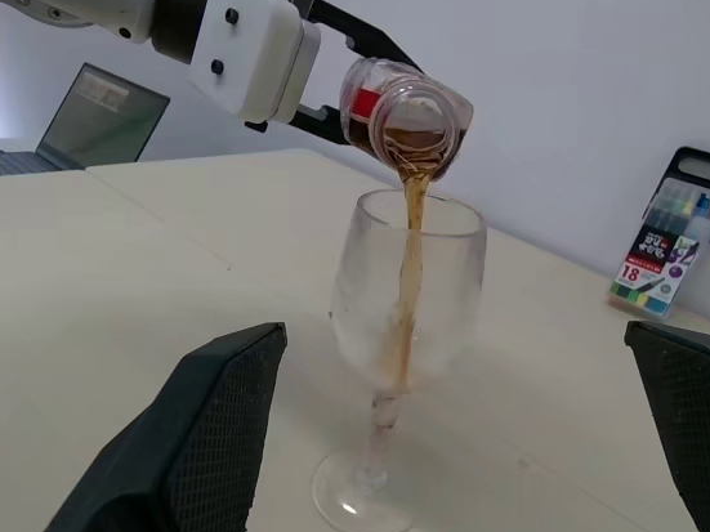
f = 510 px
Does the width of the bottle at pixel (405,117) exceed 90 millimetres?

Nope.

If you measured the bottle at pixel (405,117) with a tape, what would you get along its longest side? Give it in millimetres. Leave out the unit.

61

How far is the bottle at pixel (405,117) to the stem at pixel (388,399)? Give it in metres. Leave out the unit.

0.133

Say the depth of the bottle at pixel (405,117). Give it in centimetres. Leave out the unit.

20.9

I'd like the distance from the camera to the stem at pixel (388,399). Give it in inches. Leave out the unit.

9.9

